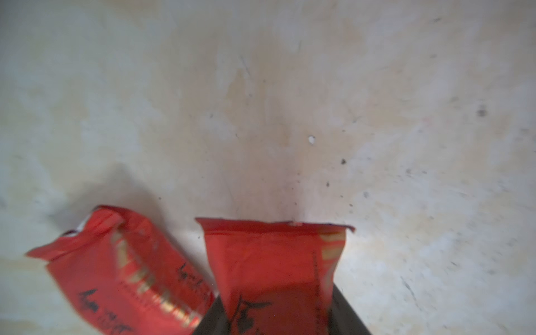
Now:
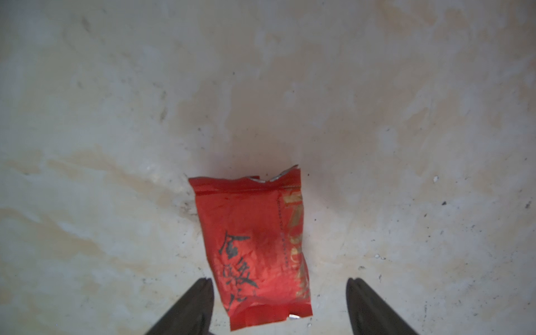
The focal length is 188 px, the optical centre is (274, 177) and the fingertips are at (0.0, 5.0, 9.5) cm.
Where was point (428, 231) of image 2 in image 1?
[344, 199]
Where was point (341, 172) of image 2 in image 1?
[191, 180]
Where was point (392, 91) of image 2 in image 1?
[186, 73]
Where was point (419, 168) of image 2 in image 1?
[281, 137]
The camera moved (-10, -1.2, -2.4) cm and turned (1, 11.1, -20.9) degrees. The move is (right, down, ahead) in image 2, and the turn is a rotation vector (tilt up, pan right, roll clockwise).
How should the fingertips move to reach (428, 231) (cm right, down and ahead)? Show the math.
Same point in image 1: (344, 199)
Lens distortion: small
Without the rotation = (344, 199) rotated by (-1, -11.1, 20.9) degrees = (294, 217)
Disparity in x = 294 − 428 = -134 px
Pixels from centre = 294 − 274 = 20 px
Depth = (focal length × move right − pixels from centre × move ahead) ÷ disparity = (188 × (-10) − 20 × (-2.4)) ÷ (-134) = (-1880 − (-48)) ÷ (-134) = -1832 ÷ (-134) = 13.7 cm
Right of the camera ≈ 11.2 cm
Down from the camera ≈ 3.6 cm
From the fingertips = (right, down, depth) − fingertips = (11.2, 3.6, 13.7) − (0.0, 5.0, 9.5) = (11.2, -1.4, 4.2) cm
Between the fingers? no
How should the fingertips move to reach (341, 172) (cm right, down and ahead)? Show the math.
Same point in image 1: (191, 180)
Lens distortion: small
Without the rotation = (191, 180) rotated by (-1, -11.1, 20.9) degrees = (148, 143)
Disparity in x = 148 − 341 = -193 px
Pixels from centre = 148 − 274 = -126 px
Depth = (focal length × move right − pixels from centre × move ahead) ÷ disparity = (188 × (-10) − (-126) × (-2.4)) ÷ (-193) = (-1880 − 302.4) ÷ (-193) = -2182.4 ÷ (-193) = 11.3 cm
Right of the camera = (x − centre x) × depth ÷ focal length = (341 − 274) × 11.3 ÷ 188 = 4.0 cm
Down from the camera = (y − centre y) × depth ÷ focal length = (172 − 177) × 11.3 ÷ 188 = -0.3 cm
From the fingertips = (right, down, depth) − fingertips = (4.0, -0.3, 11.3) − (0.0, 5.0, 9.5) = (4.0, -5.3, 1.8) cm
Between the fingers? no
